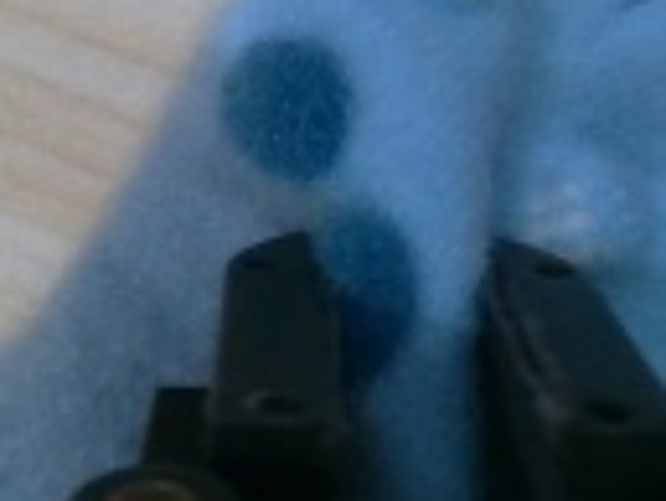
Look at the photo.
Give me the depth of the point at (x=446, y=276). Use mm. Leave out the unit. 90
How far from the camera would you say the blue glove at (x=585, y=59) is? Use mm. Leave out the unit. 93
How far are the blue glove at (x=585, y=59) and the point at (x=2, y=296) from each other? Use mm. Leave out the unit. 62
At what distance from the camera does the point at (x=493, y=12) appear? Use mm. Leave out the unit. 91
